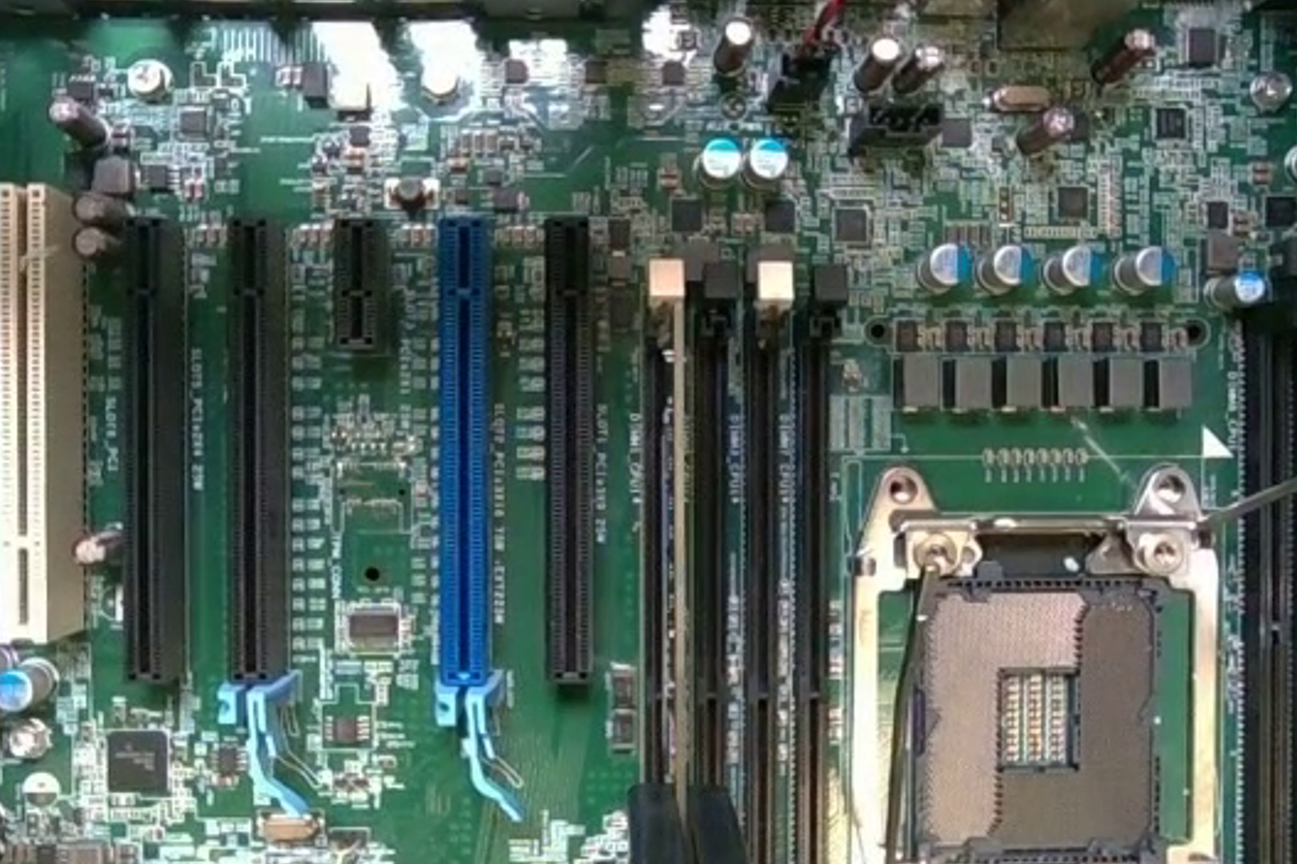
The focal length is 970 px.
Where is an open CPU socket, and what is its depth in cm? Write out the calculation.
Position in the image: (1039, 702)
Opposite edges: (847, 702), (1217, 702)
Size in the image = 1217 - 847 = 370 px
True size ≈ 7.8 cm
Depth = focal length * true size / size in the image = 970 * 7.8 / 370 = 20.4 cm
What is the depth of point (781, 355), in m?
0.195
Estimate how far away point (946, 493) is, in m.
0.198
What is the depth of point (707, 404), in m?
0.196
